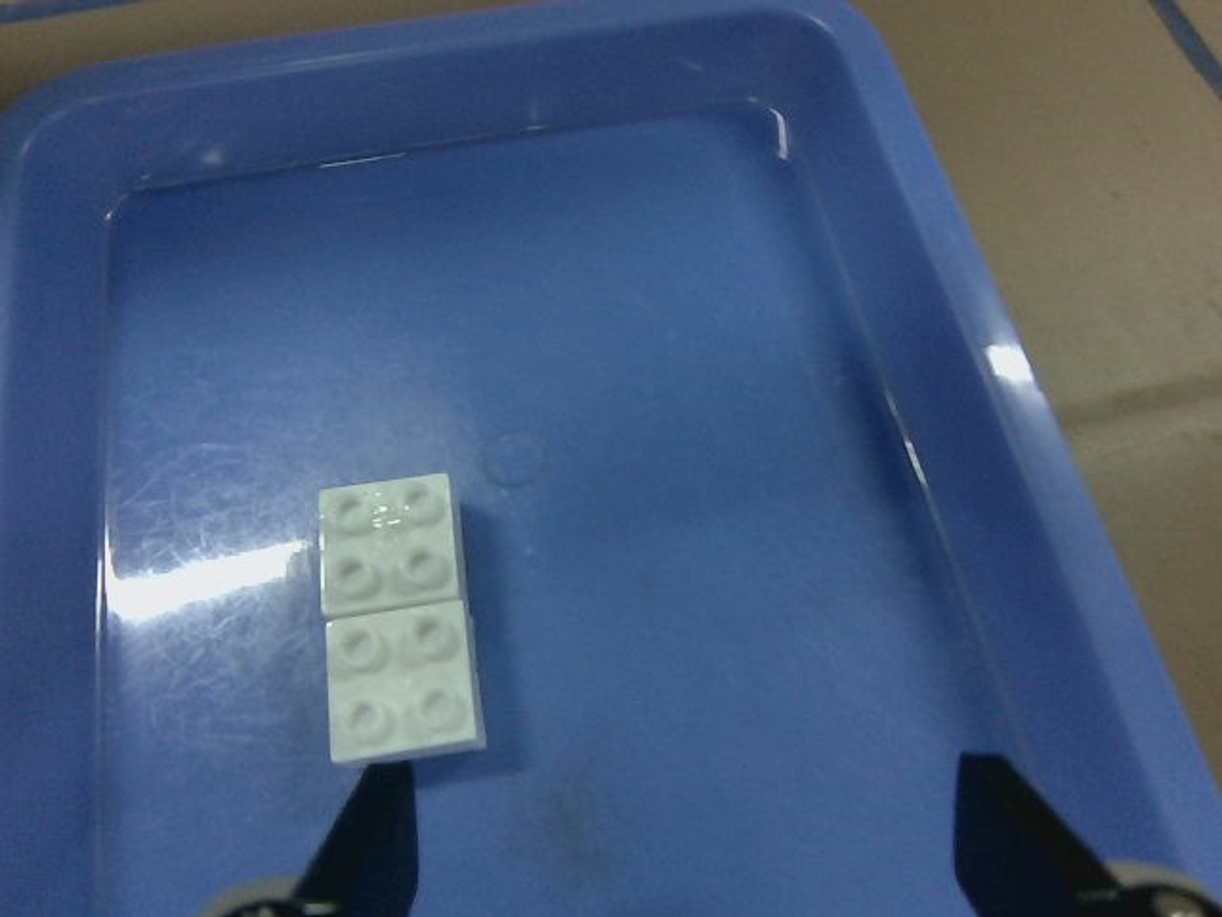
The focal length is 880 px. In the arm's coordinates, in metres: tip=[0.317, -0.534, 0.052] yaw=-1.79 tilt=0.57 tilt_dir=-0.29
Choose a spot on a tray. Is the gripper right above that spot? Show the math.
Tray: pixel (631, 266)
Where the gripper would land: (660, 813)
Offset right in the picture ≈ -0.004 m
Offset up in the picture ≈ 0.155 m
Picture right, in the arm's axes = (cos(yaw), sin(yaw)) = (cos(-1.79), sin(-1.79)) = (-0.217, -0.976)
Picture up, in the arm's axes = (-sin(yaw), cos(yaw)) = (0.976, -0.217)
Move = offset right × picture right + offset up × picture up = -0.004 × (-0.217, -0.976) + 0.155 × (0.976, -0.217) = (0.152, -0.030) m
New position = tip + move = (0.317, -0.534) + (0.152, -0.030) = (0.469, -0.564) m
Distance to move = √(0.152² + (-0.030)²) = 0.155 m
Lined up (within 0.02 m)? 0.155 ≥ 0.02, so no
